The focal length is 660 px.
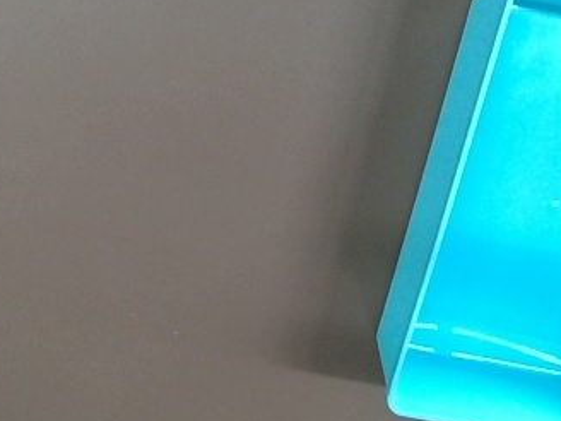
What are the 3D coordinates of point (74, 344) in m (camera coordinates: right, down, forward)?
(-0.188, 0.123, 0.582)

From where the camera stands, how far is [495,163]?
563mm

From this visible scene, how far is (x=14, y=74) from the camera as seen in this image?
0.520 meters

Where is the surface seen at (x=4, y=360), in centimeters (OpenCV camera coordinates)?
(-25.6, 13.9, 58.2)

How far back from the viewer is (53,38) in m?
0.515

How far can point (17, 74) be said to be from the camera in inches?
20.46

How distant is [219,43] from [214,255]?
6.93 inches

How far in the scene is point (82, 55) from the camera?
520mm

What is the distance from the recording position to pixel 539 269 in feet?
1.933

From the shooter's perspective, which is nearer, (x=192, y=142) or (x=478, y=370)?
(x=192, y=142)

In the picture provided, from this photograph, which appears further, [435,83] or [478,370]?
[478,370]

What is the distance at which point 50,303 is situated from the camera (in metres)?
0.571

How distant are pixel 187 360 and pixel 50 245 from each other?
161 mm

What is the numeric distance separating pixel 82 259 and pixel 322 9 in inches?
11.25

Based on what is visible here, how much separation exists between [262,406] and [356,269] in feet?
0.513

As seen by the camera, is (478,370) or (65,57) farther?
(478,370)

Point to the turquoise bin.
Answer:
(448, 238)

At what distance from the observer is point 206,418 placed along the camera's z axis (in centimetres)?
60.9
